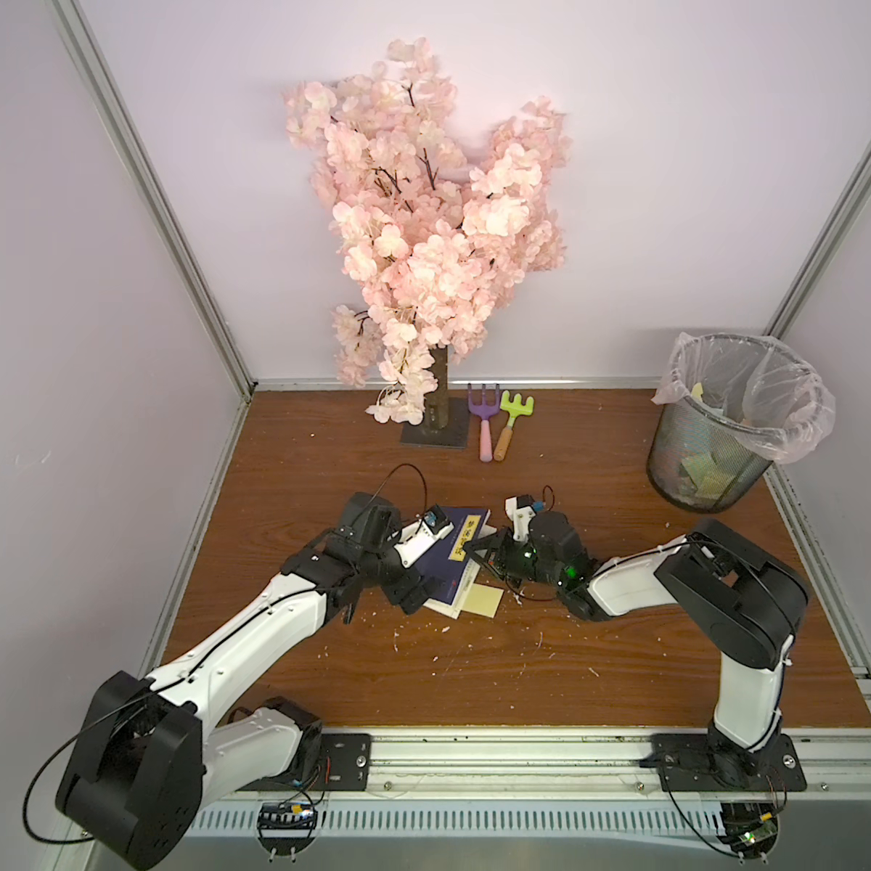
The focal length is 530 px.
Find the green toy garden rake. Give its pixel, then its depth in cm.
(513, 409), 118.9 cm
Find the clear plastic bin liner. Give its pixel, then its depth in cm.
(761, 392), 94.9 cm
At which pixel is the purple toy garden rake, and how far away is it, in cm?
(484, 410), 118.7 cm
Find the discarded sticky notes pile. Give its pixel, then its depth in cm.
(711, 482), 91.7 cm
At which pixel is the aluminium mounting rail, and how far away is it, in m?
(417, 786), 0.740 m
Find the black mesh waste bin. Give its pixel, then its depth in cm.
(697, 460), 94.1 cm
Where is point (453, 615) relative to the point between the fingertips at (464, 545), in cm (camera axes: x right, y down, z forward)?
-2.0, 11.3, -2.7
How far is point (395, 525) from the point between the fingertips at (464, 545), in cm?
16.9
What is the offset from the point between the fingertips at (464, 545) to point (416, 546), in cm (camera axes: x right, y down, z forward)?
-6.9, -3.3, -16.0
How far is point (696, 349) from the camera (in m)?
0.93
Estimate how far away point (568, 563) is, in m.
0.75
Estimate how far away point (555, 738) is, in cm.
78.3
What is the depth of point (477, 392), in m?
1.22
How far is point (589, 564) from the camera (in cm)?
76.5
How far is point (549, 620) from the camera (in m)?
0.89
